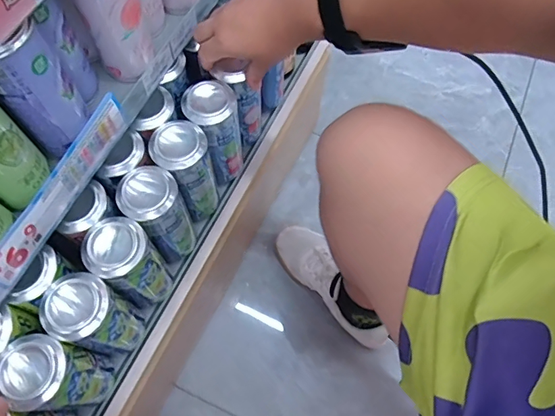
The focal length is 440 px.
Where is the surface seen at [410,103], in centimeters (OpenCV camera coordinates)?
(35.1, -27.6, 116.9)

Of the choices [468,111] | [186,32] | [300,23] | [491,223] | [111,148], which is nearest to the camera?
[491,223]

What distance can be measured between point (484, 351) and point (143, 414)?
658 mm

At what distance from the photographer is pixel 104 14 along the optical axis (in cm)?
41.4

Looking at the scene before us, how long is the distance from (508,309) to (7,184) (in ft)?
1.393

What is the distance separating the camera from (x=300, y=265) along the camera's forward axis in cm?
86.7

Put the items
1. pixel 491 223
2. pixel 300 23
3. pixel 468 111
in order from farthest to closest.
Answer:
pixel 468 111 > pixel 300 23 > pixel 491 223

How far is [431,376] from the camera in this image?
40.2cm

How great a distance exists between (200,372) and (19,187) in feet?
1.836

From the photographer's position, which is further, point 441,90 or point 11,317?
point 441,90

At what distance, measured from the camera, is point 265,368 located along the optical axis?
2.779 ft

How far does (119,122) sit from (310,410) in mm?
635

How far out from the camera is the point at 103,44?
447mm

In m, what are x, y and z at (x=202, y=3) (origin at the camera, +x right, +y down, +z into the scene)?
(-0.100, -0.273, 0.588)

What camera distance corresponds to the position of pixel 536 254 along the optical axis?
1.167 ft

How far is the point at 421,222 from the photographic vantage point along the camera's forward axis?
0.390 m

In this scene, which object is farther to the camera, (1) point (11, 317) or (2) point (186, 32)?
(2) point (186, 32)

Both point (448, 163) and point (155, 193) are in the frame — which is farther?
point (155, 193)

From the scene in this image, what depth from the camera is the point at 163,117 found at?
534mm

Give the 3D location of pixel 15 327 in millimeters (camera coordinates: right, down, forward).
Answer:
(-256, 116, 432)

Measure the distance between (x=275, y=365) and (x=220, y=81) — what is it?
0.556 meters

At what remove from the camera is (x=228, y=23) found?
1.541 ft

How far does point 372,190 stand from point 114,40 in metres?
0.296
